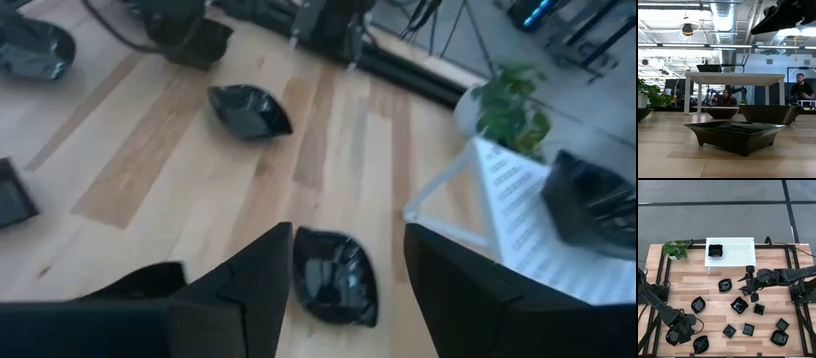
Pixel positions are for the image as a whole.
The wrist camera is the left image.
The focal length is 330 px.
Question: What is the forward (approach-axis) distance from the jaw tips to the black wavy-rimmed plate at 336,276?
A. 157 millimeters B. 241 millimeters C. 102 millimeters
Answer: A. 157 millimeters

